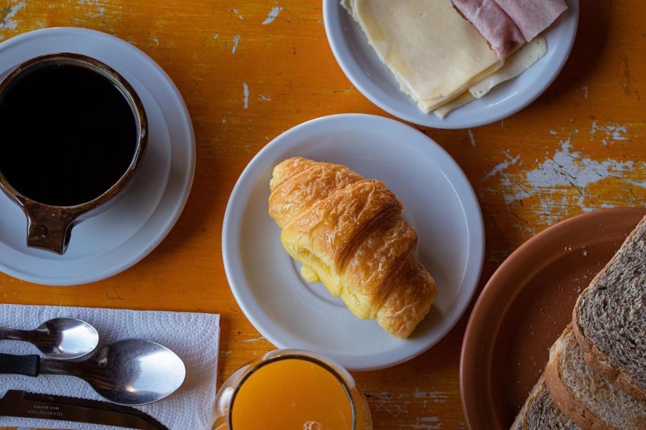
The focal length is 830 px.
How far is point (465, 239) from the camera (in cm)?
51.7
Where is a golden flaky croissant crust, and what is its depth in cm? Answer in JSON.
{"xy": [352, 242], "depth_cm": 47.6}
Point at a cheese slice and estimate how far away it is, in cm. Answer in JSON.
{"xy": [500, 75], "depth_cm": 53.1}
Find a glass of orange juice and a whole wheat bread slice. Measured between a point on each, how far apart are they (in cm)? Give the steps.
Glass of orange juice: pixel (291, 395), depth ≈ 45.9 cm
Whole wheat bread slice: pixel (541, 412), depth ≈ 49.3 cm
Difference in the image plane ≈ 14.8 cm
Depth difference = 49.3 − 45.9 = 3.4 cm
Total distance = √(difference in the image plane² + depth difference²) = √(14.8² + 3.4²) = 15.2 cm
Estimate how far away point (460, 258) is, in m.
0.516
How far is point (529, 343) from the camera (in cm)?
51.0
